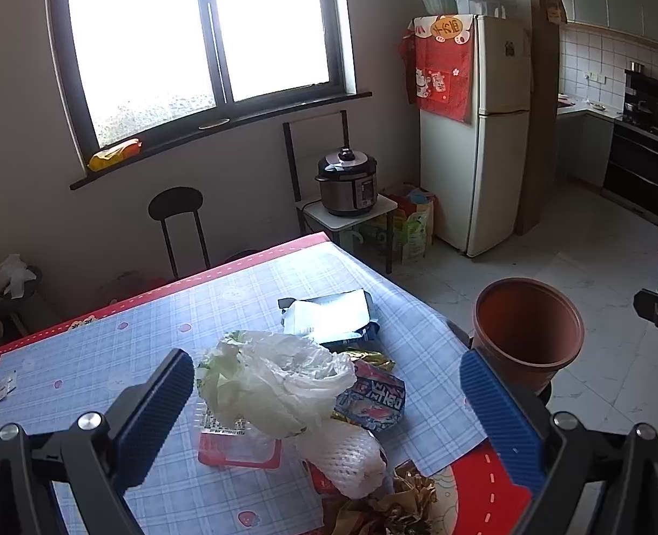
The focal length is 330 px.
dark packet visible:
yes
can see the white bag:
yes
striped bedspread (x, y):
striped bedspread not found
the surface at (320, 527) z distance from camera:
32.7 cm
desk (x, y):
(123, 346)
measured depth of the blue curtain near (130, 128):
no blue curtain in this image
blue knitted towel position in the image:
not found
